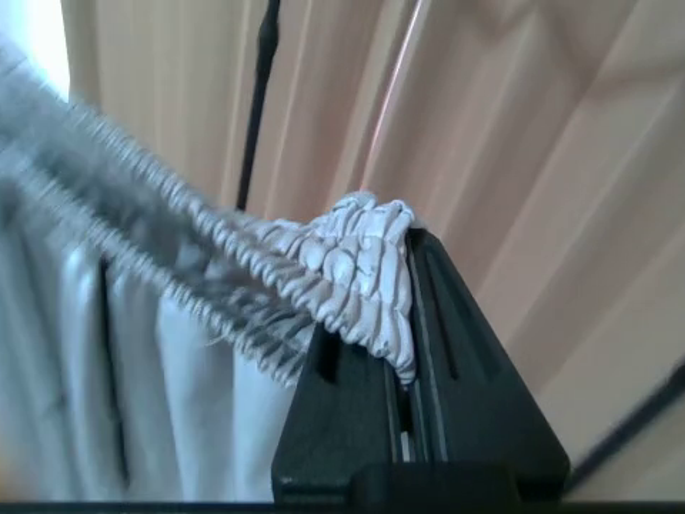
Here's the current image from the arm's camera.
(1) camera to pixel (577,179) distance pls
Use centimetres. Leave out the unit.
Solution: 63
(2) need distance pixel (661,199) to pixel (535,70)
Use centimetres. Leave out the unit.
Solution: 24
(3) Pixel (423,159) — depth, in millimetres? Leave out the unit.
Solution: 811
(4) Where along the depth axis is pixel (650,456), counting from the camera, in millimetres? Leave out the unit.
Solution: 734
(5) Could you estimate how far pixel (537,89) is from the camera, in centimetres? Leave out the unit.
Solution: 64
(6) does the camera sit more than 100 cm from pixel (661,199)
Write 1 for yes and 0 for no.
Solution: 0
